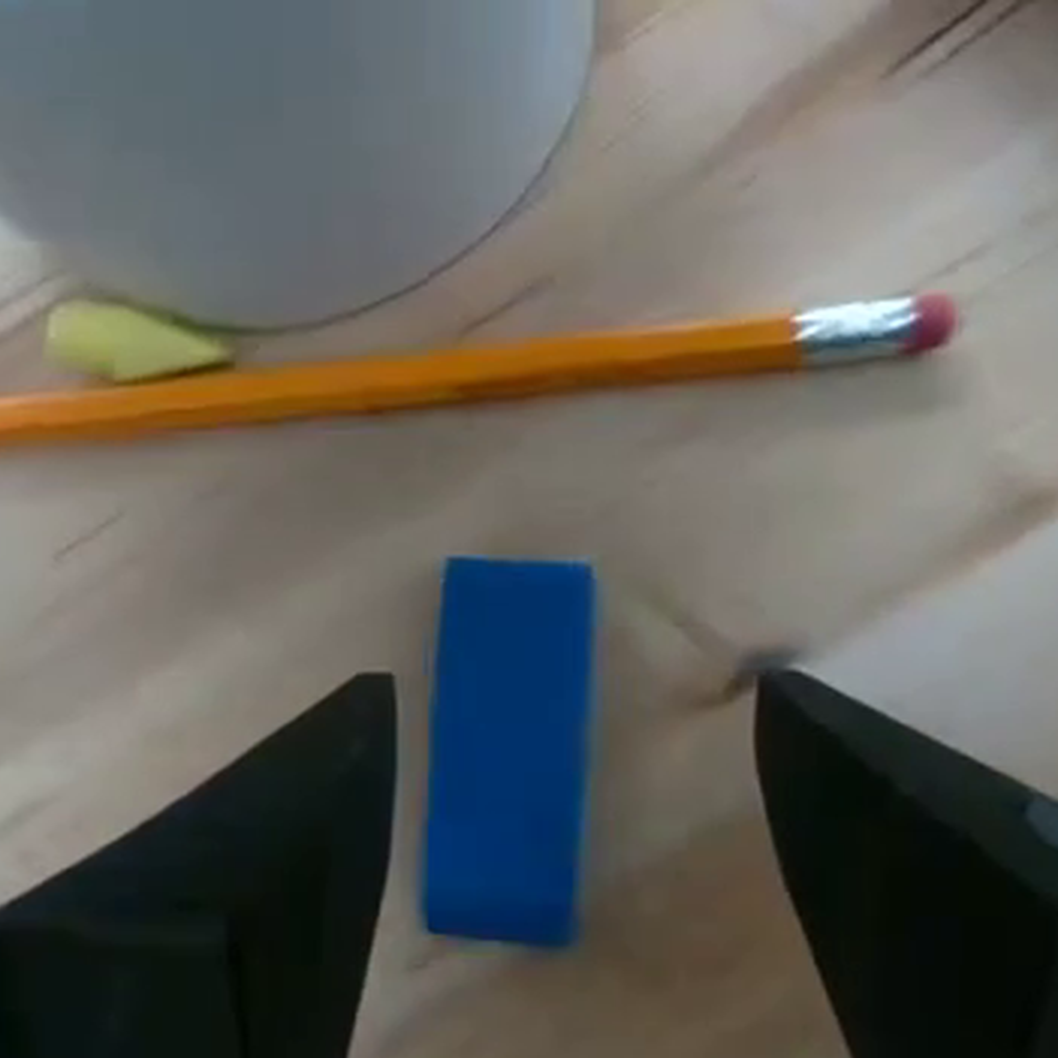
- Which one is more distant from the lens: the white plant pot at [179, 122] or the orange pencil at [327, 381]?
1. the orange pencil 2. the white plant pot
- 1
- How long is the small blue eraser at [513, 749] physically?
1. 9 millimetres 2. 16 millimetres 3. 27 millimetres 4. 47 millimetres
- 4
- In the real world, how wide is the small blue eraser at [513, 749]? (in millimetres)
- 20 millimetres
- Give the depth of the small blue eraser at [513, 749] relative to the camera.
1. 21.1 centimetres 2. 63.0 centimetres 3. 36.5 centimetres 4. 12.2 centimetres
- 4
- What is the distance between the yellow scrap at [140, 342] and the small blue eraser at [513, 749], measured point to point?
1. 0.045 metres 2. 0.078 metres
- 2
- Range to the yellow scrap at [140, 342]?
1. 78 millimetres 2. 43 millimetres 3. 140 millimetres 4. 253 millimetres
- 3
